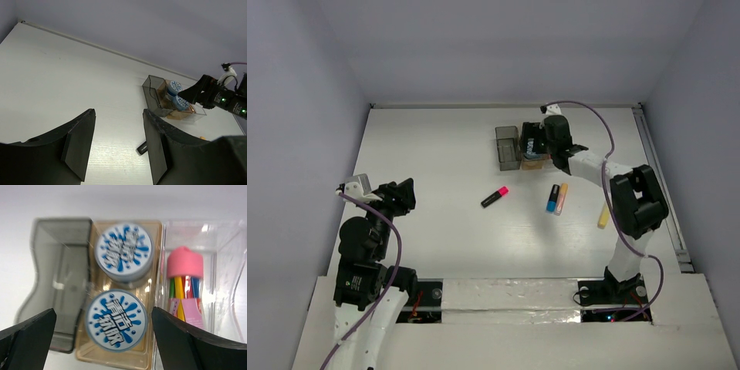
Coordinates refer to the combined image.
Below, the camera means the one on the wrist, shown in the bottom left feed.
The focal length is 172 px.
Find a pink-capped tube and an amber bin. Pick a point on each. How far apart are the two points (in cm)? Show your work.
Pink-capped tube: pixel (185, 263), depth: about 19.6 cm
Amber bin: pixel (117, 360), depth: about 17.7 cm
Difference in the image plane: about 13.1 cm
Depth difference = 19.6 - 17.7 = 1.9 cm
Distance = sqrt(difference in the image plane^2 + depth difference^2) = sqrt(13.1^2 + 1.9^2) = 13.2 cm
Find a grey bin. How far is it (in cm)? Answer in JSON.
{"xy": [63, 250], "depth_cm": 28.0}
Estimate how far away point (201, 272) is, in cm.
19.8
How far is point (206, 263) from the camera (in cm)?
23.1
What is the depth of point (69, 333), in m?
0.252
